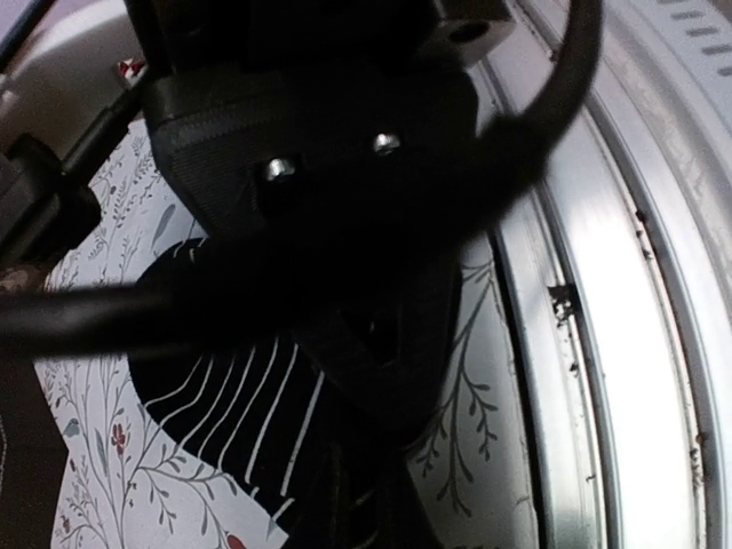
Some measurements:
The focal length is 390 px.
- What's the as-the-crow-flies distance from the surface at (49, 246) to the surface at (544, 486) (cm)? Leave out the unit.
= 13.7
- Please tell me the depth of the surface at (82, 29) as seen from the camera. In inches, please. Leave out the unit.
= 2.0
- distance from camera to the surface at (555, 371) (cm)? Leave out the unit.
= 9.1
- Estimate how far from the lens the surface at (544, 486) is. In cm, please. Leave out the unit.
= 8.2
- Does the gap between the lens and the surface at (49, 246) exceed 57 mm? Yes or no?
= Yes.
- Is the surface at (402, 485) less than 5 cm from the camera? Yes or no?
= No.
